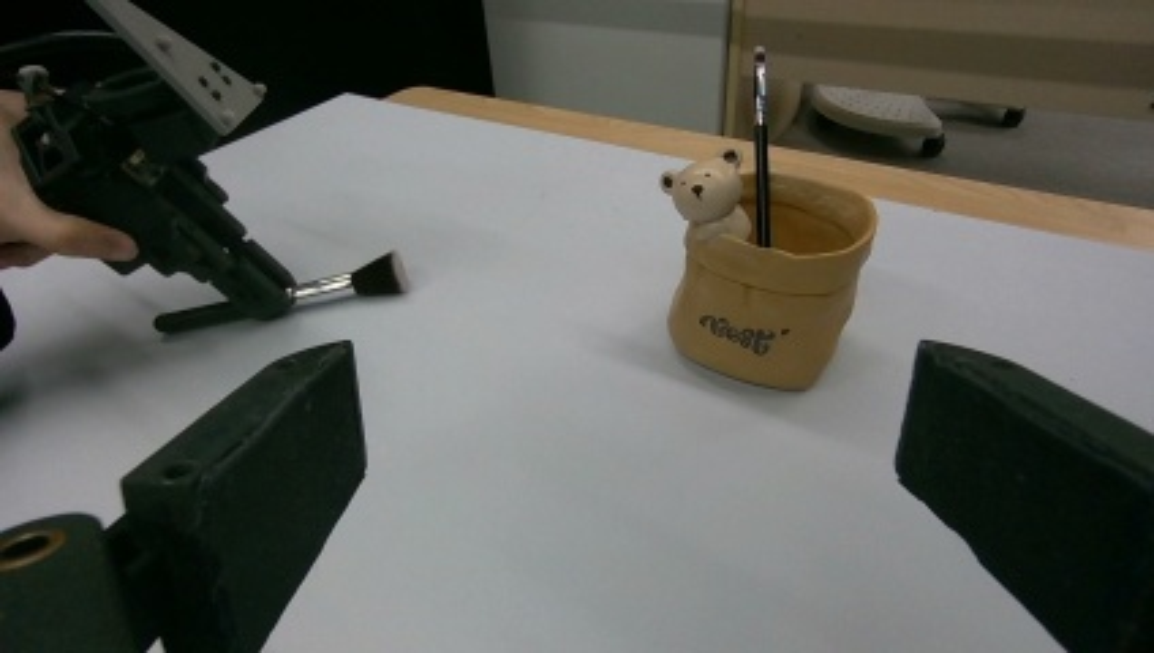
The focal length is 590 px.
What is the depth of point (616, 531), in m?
0.23
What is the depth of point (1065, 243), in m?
0.34
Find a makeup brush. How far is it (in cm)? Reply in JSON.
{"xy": [379, 278], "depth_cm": 35.3}
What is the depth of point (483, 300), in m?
0.35
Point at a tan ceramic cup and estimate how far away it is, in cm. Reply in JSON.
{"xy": [763, 297], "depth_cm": 24.2}
